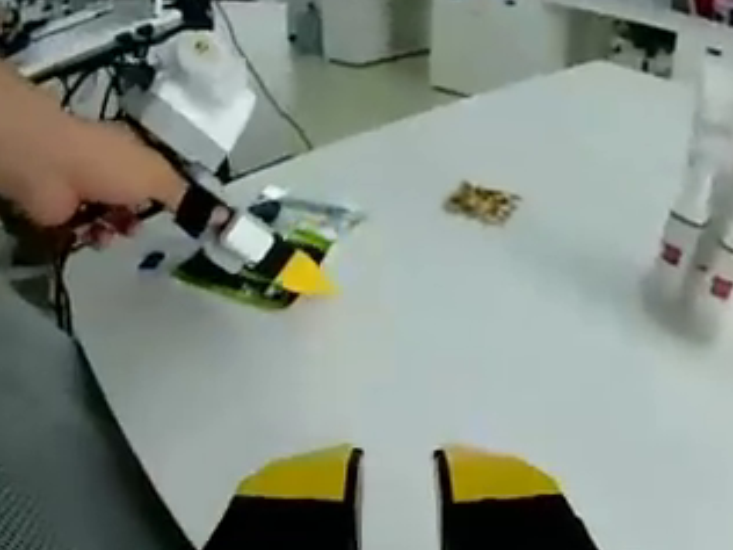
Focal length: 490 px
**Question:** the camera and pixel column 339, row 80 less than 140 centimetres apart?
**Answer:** no

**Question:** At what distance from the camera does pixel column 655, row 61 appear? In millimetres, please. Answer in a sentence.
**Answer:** Looking through the camera, pixel column 655, row 61 is about 2898 millimetres away.

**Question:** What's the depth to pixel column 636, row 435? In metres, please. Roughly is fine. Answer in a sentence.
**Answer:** Pixel column 636, row 435 appears at a camera distance of 0.25 metres.

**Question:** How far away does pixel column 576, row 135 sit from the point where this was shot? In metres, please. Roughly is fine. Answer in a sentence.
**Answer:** The z-distance from the camera to pixel column 576, row 135 is 0.61 metres.

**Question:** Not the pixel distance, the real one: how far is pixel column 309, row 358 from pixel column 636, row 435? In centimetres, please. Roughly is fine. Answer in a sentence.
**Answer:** The straight-line distance between pixel column 309, row 358 and pixel column 636, row 435 is 21 centimetres.

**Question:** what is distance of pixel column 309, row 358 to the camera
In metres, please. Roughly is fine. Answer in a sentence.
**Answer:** The distance from the camera to pixel column 309, row 358 is 0.32 metres.

